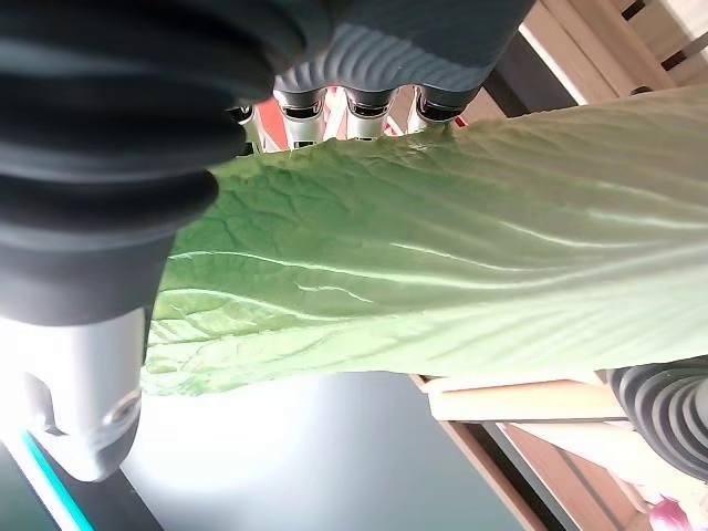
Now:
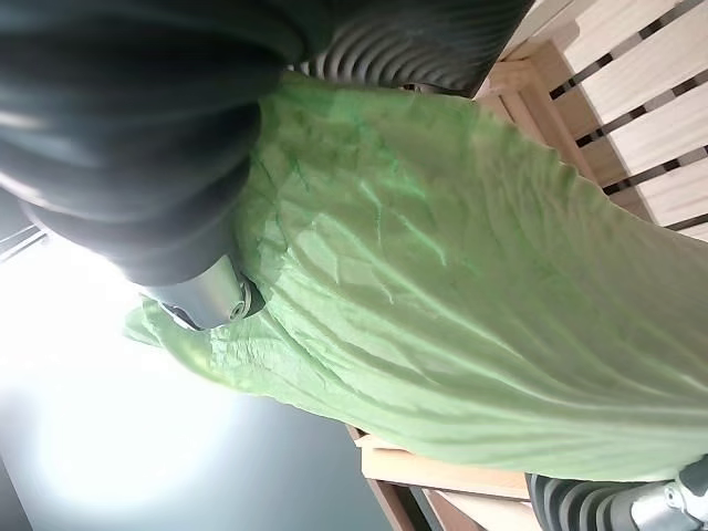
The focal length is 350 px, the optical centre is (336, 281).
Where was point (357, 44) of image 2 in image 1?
on the gripper
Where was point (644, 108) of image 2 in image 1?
out of view
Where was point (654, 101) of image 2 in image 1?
out of view
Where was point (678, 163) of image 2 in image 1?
out of view
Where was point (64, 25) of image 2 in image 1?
on the gripper
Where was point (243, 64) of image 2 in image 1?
on the gripper
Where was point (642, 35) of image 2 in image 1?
out of view
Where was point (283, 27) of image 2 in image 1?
on the gripper
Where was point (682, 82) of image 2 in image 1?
out of view
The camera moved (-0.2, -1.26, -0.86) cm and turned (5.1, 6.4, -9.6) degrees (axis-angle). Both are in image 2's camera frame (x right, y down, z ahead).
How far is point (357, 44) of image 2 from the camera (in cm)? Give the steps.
Match in image 1: it moves with the camera, so can't triangulate
Estimated depth: about 7.7 cm
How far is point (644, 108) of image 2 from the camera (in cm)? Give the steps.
Match in image 1: out of view, so can't triangulate
Estimated depth: about 44.2 cm
